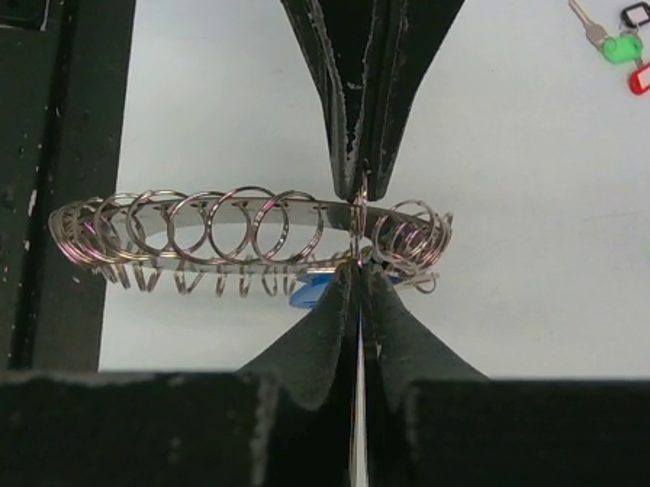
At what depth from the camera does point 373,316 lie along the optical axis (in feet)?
0.341

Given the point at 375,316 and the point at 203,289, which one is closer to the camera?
the point at 375,316

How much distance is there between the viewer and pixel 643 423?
32 mm

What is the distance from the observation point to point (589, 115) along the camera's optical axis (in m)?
0.462

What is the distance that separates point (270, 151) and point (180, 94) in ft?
0.222

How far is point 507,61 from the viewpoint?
1.475 feet

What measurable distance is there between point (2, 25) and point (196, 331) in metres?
0.219

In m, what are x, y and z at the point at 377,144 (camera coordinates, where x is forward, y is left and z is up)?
(0.147, -0.014, 0.026)

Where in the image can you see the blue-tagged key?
(312,292)

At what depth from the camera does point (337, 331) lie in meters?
0.097

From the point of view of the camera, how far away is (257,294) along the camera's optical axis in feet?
1.168

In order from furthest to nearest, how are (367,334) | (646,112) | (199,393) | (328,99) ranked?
(646,112)
(328,99)
(367,334)
(199,393)

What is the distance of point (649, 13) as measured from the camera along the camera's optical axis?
0.504 meters

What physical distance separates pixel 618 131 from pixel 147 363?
1.355 feet

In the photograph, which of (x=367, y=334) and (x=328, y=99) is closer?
(x=367, y=334)

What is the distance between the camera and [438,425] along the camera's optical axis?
33mm

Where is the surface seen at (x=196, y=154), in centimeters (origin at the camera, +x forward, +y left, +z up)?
(36.3, 8.1, 5.7)

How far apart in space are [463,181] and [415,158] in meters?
0.041

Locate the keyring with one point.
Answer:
(206,226)
